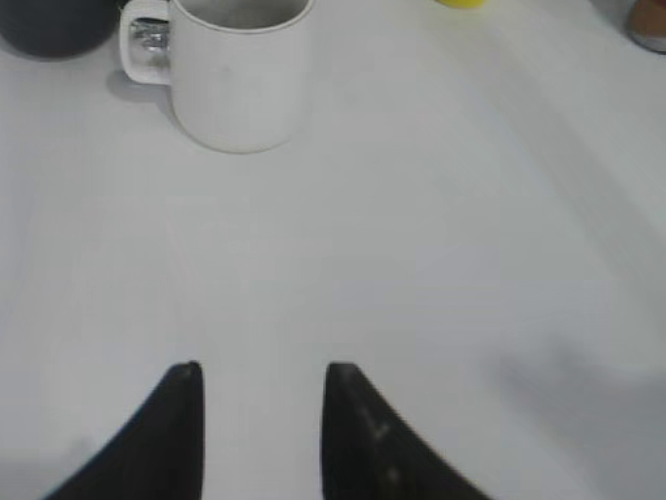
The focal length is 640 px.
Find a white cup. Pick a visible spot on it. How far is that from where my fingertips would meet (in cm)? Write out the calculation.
Where the fingertips would meet: at (261, 406), depth: about 12.0 cm
White cup: at (236, 72), depth: about 35.7 cm
Forward = object depth - fingertip depth = 35.7 - 12.0 = 23.7 cm
Right of the fingertips: about -1.0 cm
Down from the fingertips: about -12.3 cm
Distance = sqrt(forward^2 + right^2 + down^2) = sqrt(23.7^2 + (-1.0)^2 + (-12.3)^2) = 26.7 cm
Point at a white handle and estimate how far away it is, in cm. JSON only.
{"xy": [139, 9], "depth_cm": 37.5}
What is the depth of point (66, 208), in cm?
36.8
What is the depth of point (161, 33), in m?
0.413
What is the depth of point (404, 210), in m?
0.375
